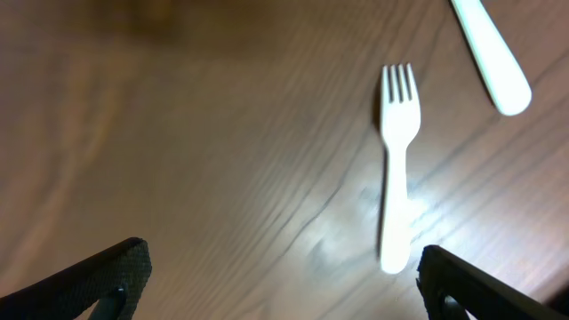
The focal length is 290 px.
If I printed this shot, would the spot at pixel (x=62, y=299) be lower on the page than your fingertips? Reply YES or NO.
YES
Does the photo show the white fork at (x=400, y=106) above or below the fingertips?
above
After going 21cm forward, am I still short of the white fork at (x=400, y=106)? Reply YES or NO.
NO
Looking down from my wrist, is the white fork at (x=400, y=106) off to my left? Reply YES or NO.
NO
